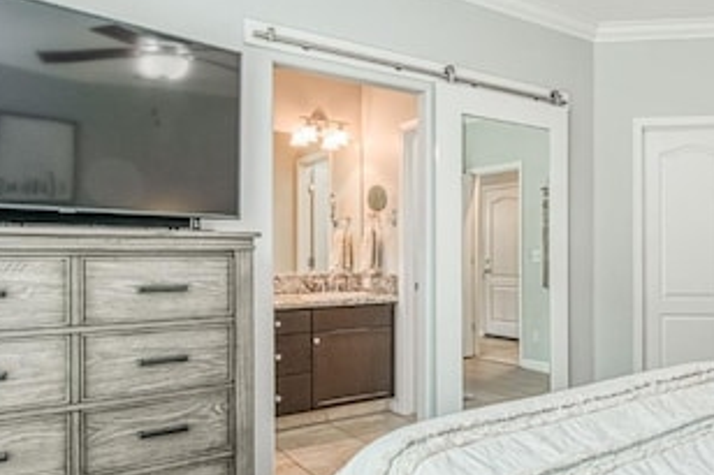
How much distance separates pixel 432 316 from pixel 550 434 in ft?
6.62

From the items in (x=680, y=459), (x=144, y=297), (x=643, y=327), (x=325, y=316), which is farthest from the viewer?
(x=325, y=316)

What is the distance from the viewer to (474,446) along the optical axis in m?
1.38

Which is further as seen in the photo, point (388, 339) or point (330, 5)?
point (388, 339)

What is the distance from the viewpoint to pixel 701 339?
147 inches

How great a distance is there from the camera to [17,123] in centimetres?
237

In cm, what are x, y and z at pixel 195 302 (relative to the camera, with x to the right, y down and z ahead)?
(-54, 24, 243)

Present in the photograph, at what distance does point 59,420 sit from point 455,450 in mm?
1418

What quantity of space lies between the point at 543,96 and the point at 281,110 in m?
2.29

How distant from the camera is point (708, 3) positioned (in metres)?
3.50

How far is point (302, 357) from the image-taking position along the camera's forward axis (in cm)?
457

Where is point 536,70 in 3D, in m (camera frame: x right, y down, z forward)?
(1.16, -1.06, 3.84)

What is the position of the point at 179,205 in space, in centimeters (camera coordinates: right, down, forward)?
(-64, -12, 265)

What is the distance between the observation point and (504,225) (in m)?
3.93

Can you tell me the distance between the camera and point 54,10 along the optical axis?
2435 millimetres

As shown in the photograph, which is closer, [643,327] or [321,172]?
[643,327]

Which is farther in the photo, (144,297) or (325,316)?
(325,316)

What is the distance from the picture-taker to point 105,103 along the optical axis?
8.25 ft

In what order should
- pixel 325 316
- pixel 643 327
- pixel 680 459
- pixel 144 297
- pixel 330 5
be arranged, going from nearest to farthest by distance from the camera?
pixel 680 459 → pixel 144 297 → pixel 330 5 → pixel 643 327 → pixel 325 316

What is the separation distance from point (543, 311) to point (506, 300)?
259 mm

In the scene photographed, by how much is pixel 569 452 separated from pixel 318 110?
170 inches

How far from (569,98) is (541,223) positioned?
850 mm

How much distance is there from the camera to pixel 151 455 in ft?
7.67
